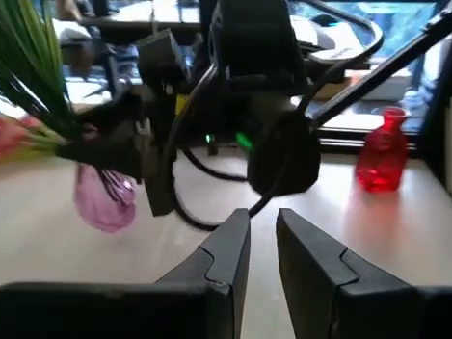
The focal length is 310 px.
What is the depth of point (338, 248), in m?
0.073
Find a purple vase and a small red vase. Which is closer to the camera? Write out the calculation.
Purple vase: pixel (107, 210), depth ~ 31.4 cm
Small red vase: pixel (381, 162), depth ~ 43.8 cm
Depths: 31.4 < 43.8
Answer: purple vase
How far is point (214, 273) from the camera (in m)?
0.062
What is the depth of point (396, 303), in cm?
3.9
